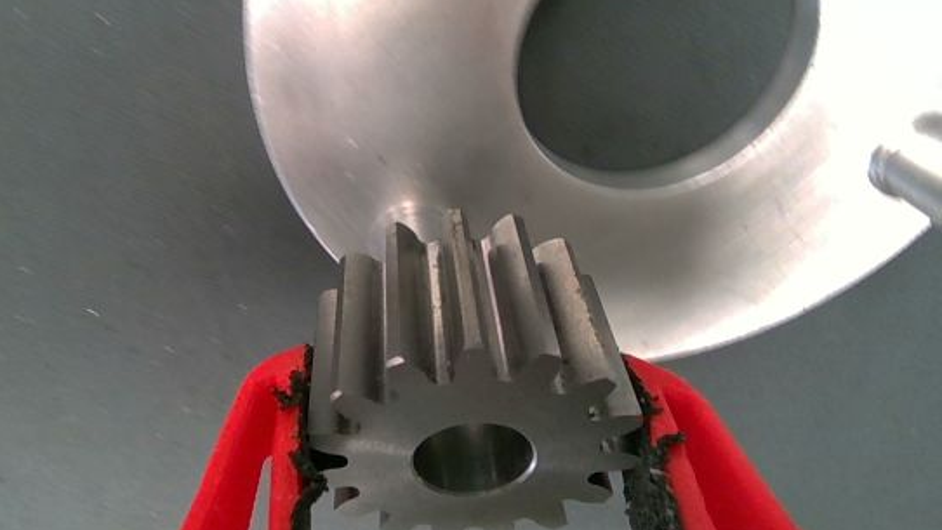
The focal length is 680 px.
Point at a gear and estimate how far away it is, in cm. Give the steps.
Pixel: (473, 404)
Endpoints: (310, 415), (612, 342)
Apparent size = √((612 − 310)² + (415 − 342)²) = 311 px
Actual size ≈ 3.7 cm
Depth = focal length × actual size / apparent size = 680 × 3.7 / 311 = 8.1 cm
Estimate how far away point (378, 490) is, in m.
0.087
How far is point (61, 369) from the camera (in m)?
0.150
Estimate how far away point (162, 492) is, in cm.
17.4
